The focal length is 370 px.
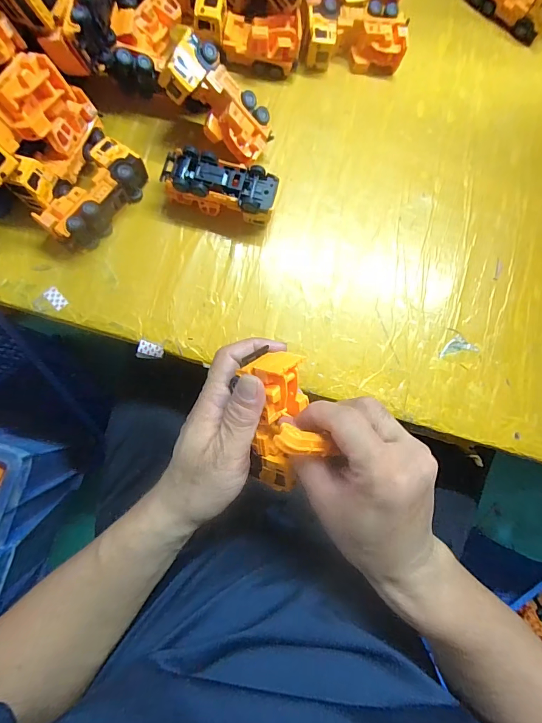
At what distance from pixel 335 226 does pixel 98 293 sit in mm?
241

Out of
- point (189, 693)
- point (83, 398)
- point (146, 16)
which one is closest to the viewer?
point (189, 693)

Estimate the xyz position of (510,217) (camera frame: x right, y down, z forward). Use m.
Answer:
(0.262, -0.158, 0.404)

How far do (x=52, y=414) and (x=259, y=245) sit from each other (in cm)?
66.0

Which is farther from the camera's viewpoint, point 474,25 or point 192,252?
point 474,25

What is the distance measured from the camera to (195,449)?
244 millimetres

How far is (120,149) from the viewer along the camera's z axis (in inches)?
12.78

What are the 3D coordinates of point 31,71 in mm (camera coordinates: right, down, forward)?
(-186, -225, 286)

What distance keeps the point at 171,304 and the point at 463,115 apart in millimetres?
387

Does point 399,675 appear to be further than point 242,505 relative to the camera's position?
No

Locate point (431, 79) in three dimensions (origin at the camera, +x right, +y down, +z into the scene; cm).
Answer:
(18.0, -31.5, 41.2)

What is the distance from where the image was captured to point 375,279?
0.375m

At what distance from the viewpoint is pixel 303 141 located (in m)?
0.389

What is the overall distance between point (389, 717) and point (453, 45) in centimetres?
62.5

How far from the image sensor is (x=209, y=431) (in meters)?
0.249

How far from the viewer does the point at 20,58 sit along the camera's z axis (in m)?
0.287

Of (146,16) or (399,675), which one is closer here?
(399,675)

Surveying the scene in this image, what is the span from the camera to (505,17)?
423 mm

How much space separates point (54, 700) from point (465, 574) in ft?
1.002

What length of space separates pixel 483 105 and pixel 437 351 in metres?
0.293

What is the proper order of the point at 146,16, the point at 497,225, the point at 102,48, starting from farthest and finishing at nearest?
1. the point at 497,225
2. the point at 146,16
3. the point at 102,48

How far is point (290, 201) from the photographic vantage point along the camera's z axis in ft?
1.237

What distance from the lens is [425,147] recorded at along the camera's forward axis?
0.401m
